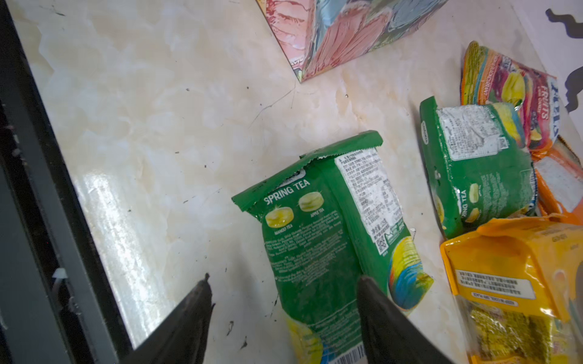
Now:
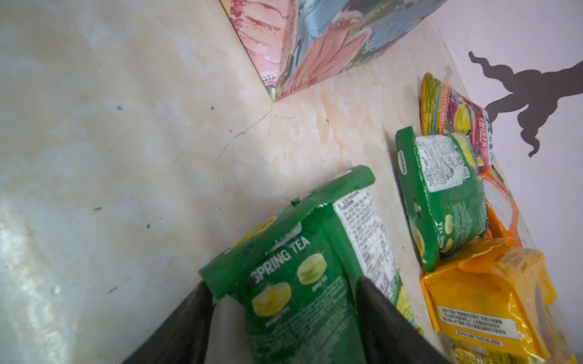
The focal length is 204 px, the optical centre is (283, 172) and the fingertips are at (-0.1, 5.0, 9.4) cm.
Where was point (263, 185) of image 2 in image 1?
[285, 146]
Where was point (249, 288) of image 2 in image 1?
[263, 207]
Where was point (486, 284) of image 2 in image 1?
[506, 249]
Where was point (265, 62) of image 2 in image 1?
[293, 50]
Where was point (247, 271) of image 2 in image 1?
[261, 197]
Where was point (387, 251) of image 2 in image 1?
[390, 201]
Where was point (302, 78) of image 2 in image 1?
[324, 60]
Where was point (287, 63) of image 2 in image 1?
[309, 49]
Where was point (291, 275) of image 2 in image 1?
[294, 203]
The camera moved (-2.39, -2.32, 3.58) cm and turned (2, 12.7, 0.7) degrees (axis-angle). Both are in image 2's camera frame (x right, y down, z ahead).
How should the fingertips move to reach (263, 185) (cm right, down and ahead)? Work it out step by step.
Match in image 1: (285, 146)
Lens distortion: small, but non-square pixels can throw off triangulation
Estimated depth ≈ 13.9 cm
Right of the camera = (x − centre x) × depth ÷ focal length = (263 − 283) × 13.9 ÷ 204 = -1.4 cm
Down from the camera = (y − centre y) × depth ÷ focal length = (185 − 172) × 13.9 ÷ 204 = 0.9 cm
Offset = (right, down, depth) − fingertips = (-1.4, 0.9, 13.9) − (-0.1, 5.0, 9.4) = (-1.3, -4.1, 4.5) cm
Between the fingers? no
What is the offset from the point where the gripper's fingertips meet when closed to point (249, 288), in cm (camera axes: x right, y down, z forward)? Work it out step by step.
Match in image 1: (263, 207)
Lens distortion: small
Without the rotation = (263, 207) rotated by (-2, -12.7, -0.7) degrees = (216, 217)
Shift in y = 217 − 288 = -71 px
Pixels from centre = 217 − 172 = 45 px
Depth = (focal length × move down − pixels from centre × move ahead) ÷ shift = (204 × (-2.32) − 45 × 3.58) ÷ (-71) = (-473.28 − 161.1) ÷ (-71) = -634.38 ÷ (-71) = 8.9 cm
Right of the camera ≈ -1.5 cm
Down from the camera ≈ 4.7 cm
Offset = (right, down, depth) − fingertips = (-1.5, 4.7, 8.9) − (-0.1, 5.0, 9.4) = (-1.4, -0.3, -0.5) cm
Between the fingers? yes
